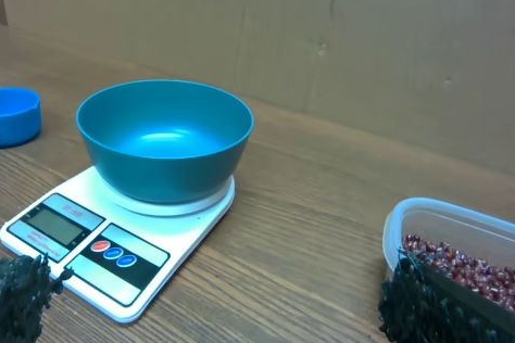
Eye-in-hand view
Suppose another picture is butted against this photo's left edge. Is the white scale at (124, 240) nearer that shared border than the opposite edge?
yes
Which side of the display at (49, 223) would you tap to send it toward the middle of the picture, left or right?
left
